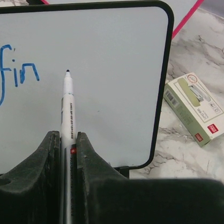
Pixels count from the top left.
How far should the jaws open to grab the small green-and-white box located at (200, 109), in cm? 6.1 cm
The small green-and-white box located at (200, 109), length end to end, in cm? 10.9 cm
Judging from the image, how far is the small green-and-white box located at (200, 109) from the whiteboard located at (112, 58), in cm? 19.8 cm
